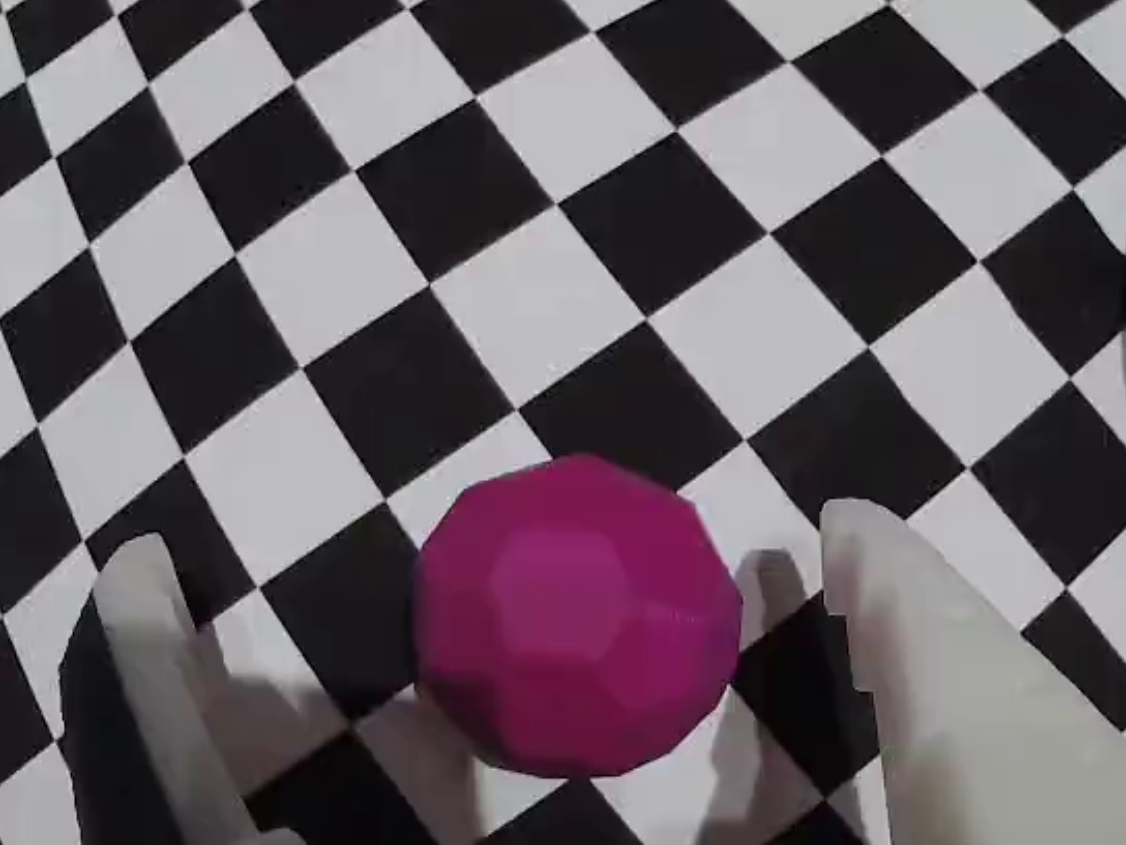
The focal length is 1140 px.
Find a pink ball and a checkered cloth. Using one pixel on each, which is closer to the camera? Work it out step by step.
Pink ball: at (578, 605), depth ≈ 10.0 cm
Checkered cloth: at (750, 177), depth ≈ 15.3 cm
Compare the depths: 10.0 < 15.3
Closer: pink ball
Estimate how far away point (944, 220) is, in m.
0.153
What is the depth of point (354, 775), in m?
0.120
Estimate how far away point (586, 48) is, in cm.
15.9
